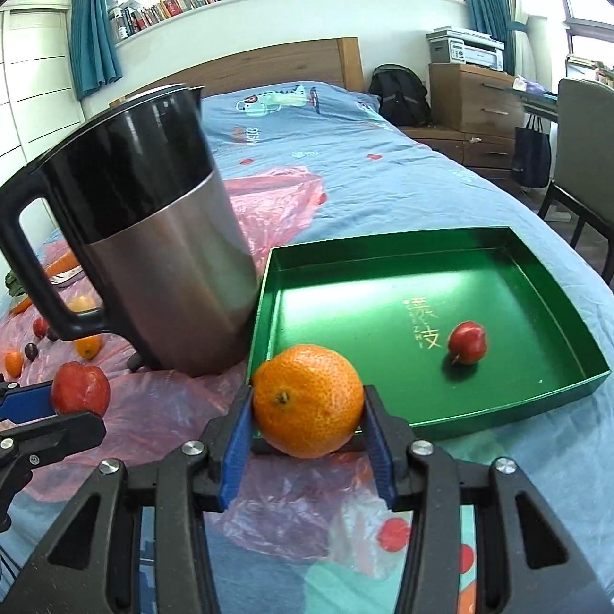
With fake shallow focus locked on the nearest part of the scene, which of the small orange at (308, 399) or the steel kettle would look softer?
the steel kettle
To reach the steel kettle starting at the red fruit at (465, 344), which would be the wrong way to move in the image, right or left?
right
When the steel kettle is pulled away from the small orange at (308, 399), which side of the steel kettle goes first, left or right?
left
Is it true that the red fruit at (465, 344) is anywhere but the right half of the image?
no
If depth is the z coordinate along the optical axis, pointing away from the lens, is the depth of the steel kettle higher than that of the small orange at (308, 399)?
yes
